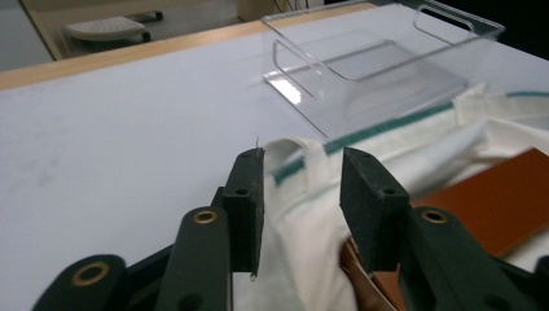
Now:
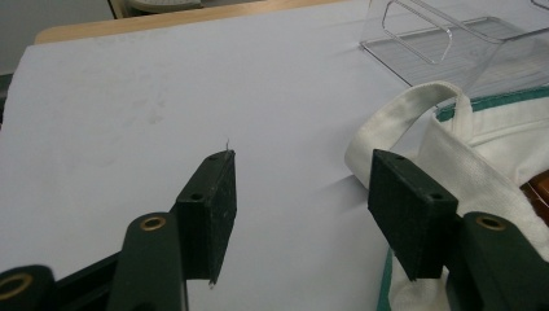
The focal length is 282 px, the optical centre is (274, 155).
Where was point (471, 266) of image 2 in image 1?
on the gripper
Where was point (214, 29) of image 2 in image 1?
[122, 73]
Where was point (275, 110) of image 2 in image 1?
[170, 156]
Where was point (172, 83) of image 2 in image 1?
[69, 137]
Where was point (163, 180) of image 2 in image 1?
[44, 246]
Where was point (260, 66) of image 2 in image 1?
[163, 110]
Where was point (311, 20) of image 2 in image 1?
[221, 55]
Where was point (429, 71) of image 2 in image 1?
[314, 104]
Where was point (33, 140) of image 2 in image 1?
out of view
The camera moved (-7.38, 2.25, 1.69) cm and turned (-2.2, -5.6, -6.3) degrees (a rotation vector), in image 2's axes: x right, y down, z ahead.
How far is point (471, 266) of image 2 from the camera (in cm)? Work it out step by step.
Match in image 1: it moves with the camera, so can't triangulate
Depth ≈ 6.0 cm
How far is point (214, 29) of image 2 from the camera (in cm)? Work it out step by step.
Match in image 1: (122, 73)
Lens distortion: small
Without the rotation = (122, 73) rotated by (2.2, 5.6, 6.3) degrees = (164, 51)
Shift in x = 164 − 214 = -50 px
Pixels from centre = 164 − 274 = -110 px
Depth = (focal length × move right − pixels from centre × move ahead) ÷ shift = (282 × (-7.38) − (-110) × 1.69) ÷ (-50) = (-2081.16 − (-185.9)) ÷ (-50) = -1895.26 ÷ (-50) = 37.9 cm
